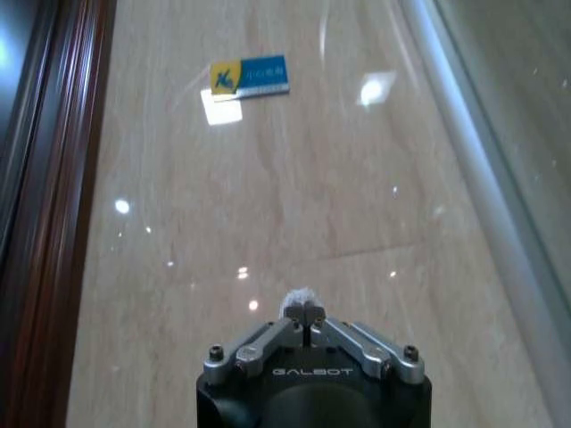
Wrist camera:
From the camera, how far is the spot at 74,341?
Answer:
29.8 centimetres
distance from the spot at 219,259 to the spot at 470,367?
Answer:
28.3 centimetres
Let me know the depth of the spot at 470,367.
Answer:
29.4 centimetres
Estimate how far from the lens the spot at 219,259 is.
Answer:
32.8 centimetres
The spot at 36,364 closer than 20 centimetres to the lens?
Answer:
No
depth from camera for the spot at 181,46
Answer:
44.6 centimetres
